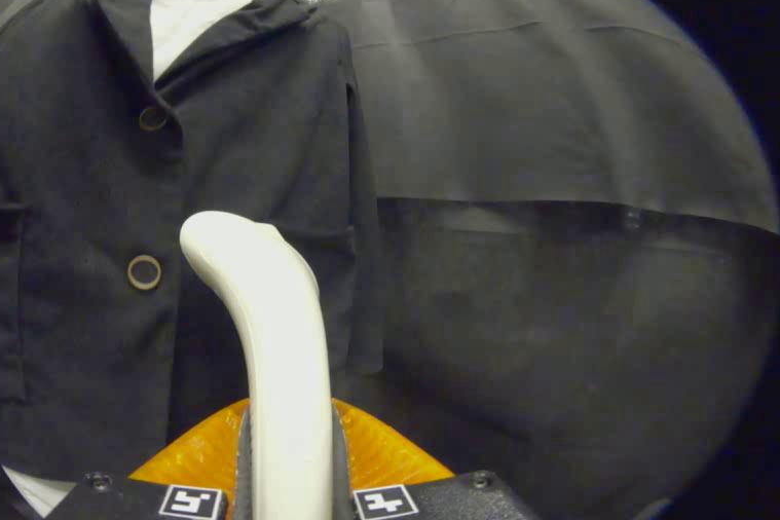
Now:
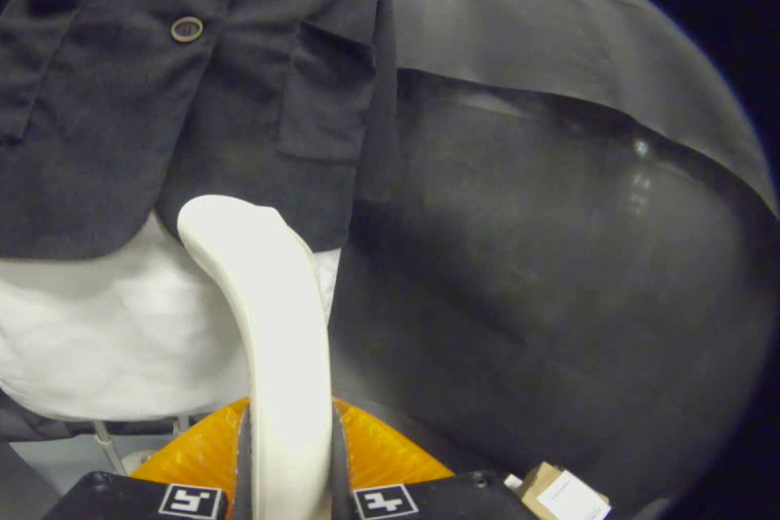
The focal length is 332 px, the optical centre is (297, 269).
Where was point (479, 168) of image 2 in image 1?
[474, 295]
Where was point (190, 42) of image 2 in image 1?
[152, 290]
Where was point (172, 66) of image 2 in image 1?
[142, 325]
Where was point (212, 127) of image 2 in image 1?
[200, 369]
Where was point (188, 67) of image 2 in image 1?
[159, 325]
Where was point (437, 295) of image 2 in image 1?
[445, 414]
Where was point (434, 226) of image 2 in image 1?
[435, 357]
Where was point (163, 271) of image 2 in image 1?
hidden
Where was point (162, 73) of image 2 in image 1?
[135, 330]
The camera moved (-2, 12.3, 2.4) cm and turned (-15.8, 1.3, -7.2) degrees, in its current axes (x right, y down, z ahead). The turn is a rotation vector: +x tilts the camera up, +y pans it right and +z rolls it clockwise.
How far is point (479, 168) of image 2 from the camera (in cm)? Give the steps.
In image 1: (474, 295)
Lens distortion: too large to triangulate
Depth ≈ 40.1 cm
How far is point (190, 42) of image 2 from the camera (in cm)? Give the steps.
In image 1: (152, 290)
Lens distortion: too large to triangulate
Depth ≈ 16.1 cm
